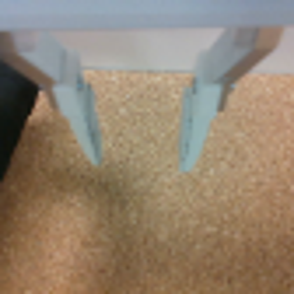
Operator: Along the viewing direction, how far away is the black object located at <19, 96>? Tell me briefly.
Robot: 176 millimeters.
